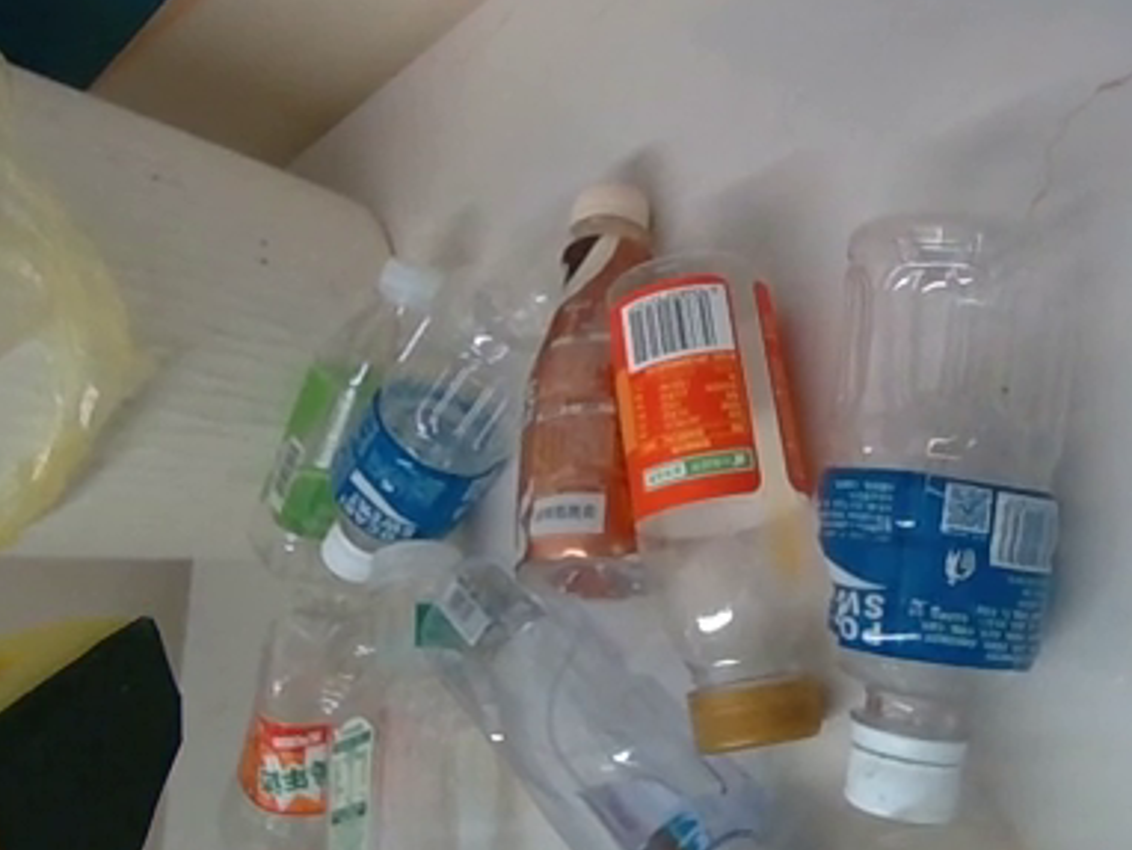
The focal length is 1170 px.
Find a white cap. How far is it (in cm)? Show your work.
Position in the image: (902, 777)
Endpoints: (847, 766), (961, 787)
Size in the image = √((961 − 847)² + (787 − 766)²) = 116 px
Physical size ≈ 3.0 cm
Depth = focal length × physical size ÷ size in the image = 1170 × 3.0 ÷ 116 = 30.3 cm
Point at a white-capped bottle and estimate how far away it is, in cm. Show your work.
Position in the image: (949, 416)
Endpoints: (922, 822), (955, 216)
Size in the image = √((955 − 922)² + (822 − 216)²) = 607 px
Physical size ≈ 16.0 cm
Depth = focal length × physical size ÷ size in the image = 1170 × 16.0 ÷ 607 = 30.8 cm
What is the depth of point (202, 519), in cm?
57.7
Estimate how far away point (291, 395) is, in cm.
58.4
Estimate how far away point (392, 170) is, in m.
0.686
